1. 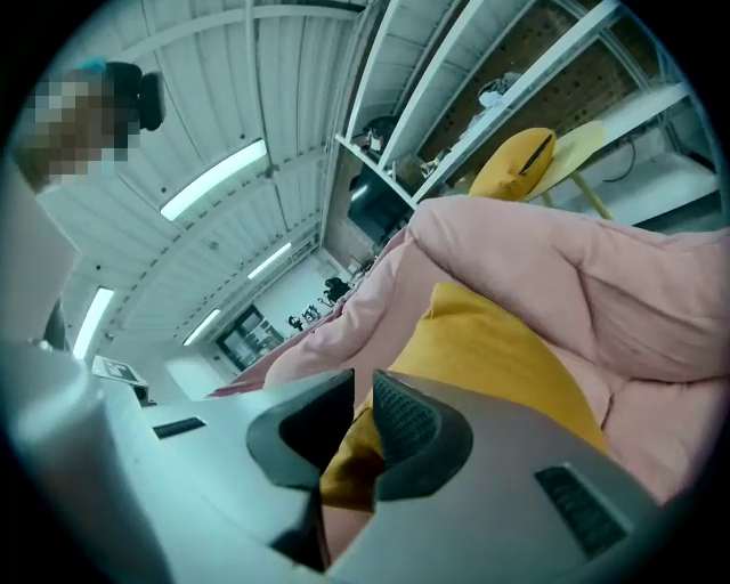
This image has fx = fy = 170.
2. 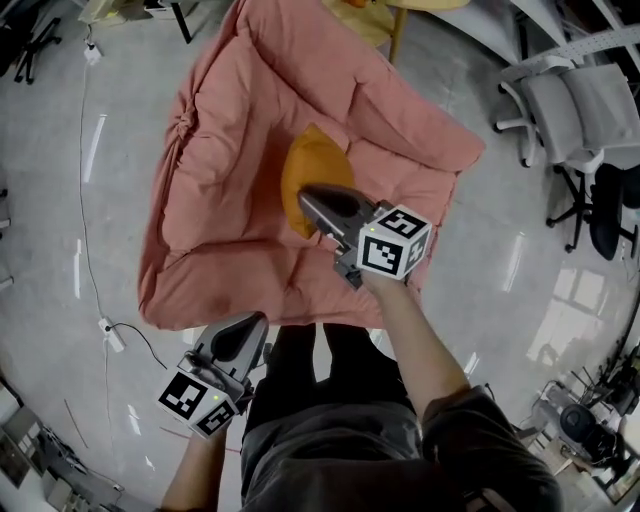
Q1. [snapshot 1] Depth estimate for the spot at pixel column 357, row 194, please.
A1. About 2.14m from the camera.

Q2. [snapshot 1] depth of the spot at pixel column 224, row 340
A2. Roughly 3.84m.

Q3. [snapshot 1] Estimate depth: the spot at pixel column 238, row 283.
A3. The spot at pixel column 238, row 283 sits about 3.55m away.

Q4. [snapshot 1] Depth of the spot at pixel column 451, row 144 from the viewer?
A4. Approximately 1.26m.

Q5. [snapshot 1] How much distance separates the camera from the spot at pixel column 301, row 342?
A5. 0.24m, roughly.

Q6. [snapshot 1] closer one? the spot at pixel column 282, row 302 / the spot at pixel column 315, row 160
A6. The spot at pixel column 315, row 160, by the look of it.

